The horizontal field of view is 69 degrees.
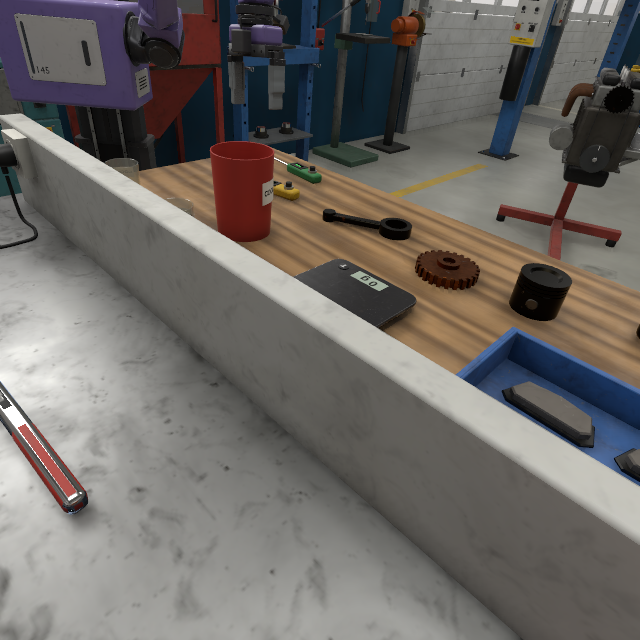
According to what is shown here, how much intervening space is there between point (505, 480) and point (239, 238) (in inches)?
25.68

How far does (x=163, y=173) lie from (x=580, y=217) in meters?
3.471

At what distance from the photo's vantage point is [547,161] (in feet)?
15.801

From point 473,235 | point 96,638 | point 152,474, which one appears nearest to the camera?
point 96,638

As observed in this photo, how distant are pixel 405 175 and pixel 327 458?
397.2 centimetres

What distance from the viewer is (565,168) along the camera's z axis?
263.1 centimetres

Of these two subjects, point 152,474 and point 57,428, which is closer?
point 152,474

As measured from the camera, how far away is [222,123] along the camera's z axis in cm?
298.8

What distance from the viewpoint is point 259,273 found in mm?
443

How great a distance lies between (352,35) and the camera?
3680mm

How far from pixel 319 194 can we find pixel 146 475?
78.4cm

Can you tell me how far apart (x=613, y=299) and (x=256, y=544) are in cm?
70.6

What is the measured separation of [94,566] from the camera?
367mm

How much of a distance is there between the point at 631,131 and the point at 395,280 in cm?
233.2

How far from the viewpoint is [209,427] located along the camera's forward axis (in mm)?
489

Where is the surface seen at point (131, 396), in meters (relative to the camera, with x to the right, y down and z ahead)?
(-0.211, 0.086, 0.517)

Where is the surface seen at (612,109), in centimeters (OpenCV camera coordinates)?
(147.3, -106.0, 231.9)

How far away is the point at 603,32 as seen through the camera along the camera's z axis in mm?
8138

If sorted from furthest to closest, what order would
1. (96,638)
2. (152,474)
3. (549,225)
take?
(549,225)
(152,474)
(96,638)

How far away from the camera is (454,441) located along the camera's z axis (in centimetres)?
31.9

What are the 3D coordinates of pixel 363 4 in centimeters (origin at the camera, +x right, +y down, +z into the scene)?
(39.2, -284.0, 414.6)

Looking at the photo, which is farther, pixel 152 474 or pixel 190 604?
pixel 152 474

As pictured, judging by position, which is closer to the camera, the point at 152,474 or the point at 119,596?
the point at 119,596
